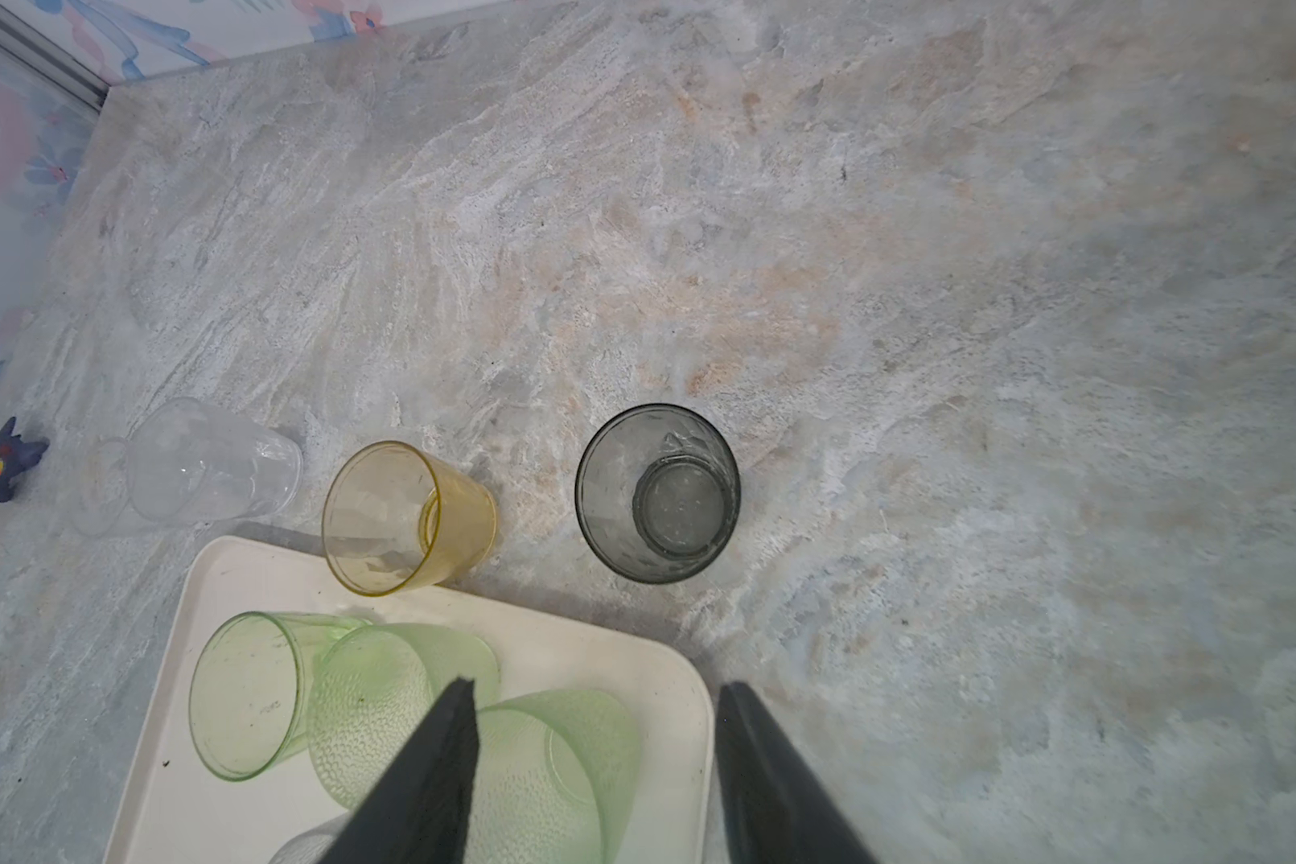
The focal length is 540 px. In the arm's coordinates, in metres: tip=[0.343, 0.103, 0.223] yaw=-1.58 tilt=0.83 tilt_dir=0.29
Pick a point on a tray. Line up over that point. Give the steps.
Tray: pixel (200, 831)
Going straight down, the gripper lands at: (717, 627)
Error right in the image ≈ -0.341 m
Error up in the image ≈ -0.120 m
Image right, in the arm's axes = (cos(yaw), sin(yaw)) = (cos(-1.58), sin(-1.58)) = (-0.009, -1.000)
Image up, in the arm's axes = (-sin(yaw), cos(yaw)) = (1.000, -0.009)
Move = error right × image right + error up × image up = -0.341 × (-0.009, -1.000) + (-0.120) × (1.000, -0.009) = (-0.117, 0.342) m
Target = tip + move = (0.343, 0.103) + (-0.117, 0.342) = (0.226, 0.445) m
Length of the move = √((-0.117)² + 0.342²) = 0.361 m
Already lined up (within 0.02 m)? 0.361 ≥ 0.02, so no
